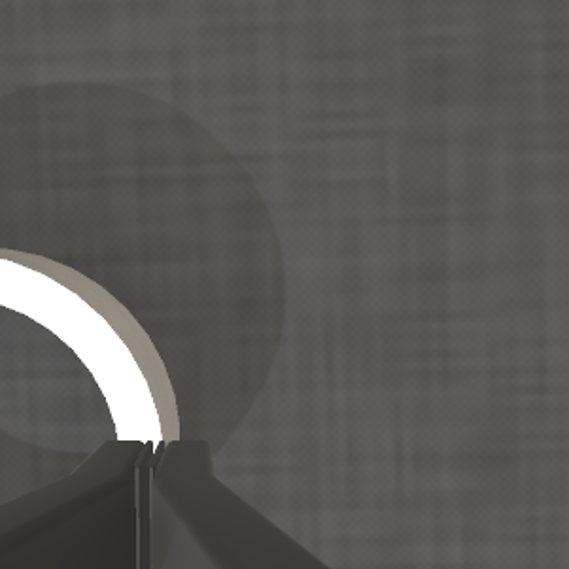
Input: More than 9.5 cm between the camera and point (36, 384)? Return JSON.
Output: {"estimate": true}
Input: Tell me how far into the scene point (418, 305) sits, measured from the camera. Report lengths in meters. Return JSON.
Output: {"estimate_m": 0.229}
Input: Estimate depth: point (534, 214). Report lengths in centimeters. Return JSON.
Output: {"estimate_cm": 22.6}
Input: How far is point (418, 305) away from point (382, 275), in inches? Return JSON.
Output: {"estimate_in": 0.5}
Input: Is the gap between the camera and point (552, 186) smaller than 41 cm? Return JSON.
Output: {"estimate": true}
